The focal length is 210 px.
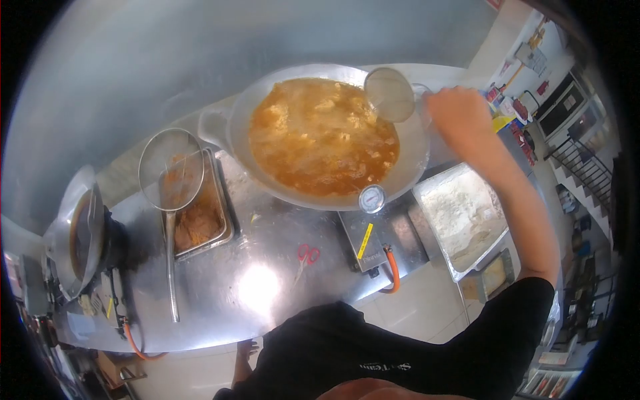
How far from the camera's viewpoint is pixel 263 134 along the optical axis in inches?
19.56

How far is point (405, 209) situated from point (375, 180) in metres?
0.34

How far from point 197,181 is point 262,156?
0.36 m

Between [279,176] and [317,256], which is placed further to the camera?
[317,256]

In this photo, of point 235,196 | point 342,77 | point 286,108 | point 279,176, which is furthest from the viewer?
point 235,196

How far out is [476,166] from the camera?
17.6 cm

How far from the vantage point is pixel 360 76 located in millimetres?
561

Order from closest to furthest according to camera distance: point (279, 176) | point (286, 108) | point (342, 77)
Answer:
point (279, 176) < point (286, 108) < point (342, 77)

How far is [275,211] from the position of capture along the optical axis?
0.68 meters

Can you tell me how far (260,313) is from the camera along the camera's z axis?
1.851 feet

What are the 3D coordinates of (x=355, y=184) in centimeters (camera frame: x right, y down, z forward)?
(9.8, -4.6, 47.8)

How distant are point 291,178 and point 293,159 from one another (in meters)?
0.05

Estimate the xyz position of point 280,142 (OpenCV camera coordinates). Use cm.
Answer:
(-8.3, -15.2, 49.4)

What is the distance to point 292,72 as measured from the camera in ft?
1.86

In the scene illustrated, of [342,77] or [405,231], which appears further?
[405,231]

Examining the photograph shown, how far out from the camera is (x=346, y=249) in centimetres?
65.8

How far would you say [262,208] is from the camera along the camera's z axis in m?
0.68

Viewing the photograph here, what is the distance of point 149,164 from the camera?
2.055ft

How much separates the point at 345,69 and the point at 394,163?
0.35m

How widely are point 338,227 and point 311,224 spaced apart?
0.302 ft

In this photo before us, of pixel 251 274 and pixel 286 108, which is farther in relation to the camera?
pixel 251 274

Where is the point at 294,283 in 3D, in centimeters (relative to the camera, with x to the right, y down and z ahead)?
(-5.7, 24.4, 59.5)

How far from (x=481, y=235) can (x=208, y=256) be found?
1.07 m
